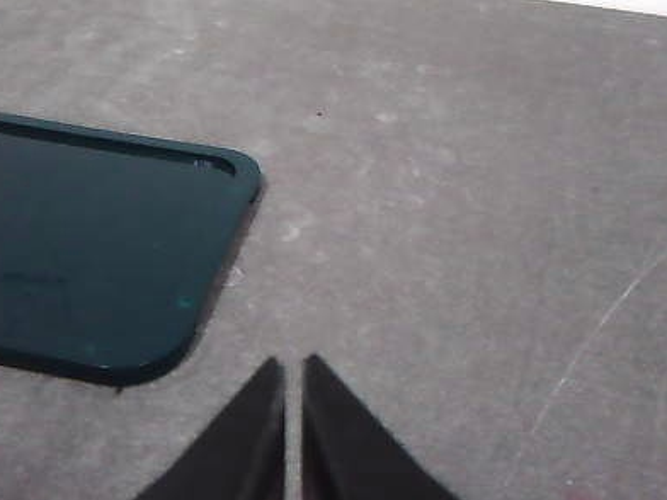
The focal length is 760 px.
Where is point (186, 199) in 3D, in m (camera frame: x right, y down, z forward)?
(-0.070, -0.024, 0.361)

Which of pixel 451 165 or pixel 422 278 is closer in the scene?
pixel 422 278

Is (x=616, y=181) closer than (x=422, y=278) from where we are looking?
No

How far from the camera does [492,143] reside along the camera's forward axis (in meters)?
0.45

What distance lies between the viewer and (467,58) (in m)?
0.55

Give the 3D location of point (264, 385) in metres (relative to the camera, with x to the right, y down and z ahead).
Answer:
(-0.010, 0.019, 0.110)

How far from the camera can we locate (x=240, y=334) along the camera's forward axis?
299 mm

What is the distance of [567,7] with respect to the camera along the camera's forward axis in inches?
26.35

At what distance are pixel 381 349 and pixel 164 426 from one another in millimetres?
89

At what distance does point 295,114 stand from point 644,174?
20.0 centimetres

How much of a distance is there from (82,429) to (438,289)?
0.16m

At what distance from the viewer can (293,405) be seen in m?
0.27

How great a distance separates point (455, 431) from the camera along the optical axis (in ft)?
0.90

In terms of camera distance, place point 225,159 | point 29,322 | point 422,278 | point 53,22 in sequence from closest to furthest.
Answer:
point 29,322
point 422,278
point 225,159
point 53,22

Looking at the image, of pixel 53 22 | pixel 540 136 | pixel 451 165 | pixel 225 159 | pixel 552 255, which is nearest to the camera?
pixel 552 255

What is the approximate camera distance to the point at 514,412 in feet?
0.93

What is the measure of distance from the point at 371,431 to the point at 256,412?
0.052ft

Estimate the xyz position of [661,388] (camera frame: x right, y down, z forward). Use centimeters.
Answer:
(12.3, 5.2, 30.2)

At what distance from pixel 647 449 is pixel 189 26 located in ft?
1.37

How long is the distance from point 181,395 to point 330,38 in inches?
14.14

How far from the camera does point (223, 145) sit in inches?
16.30

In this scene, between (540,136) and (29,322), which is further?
(540,136)

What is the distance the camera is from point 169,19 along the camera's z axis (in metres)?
0.56
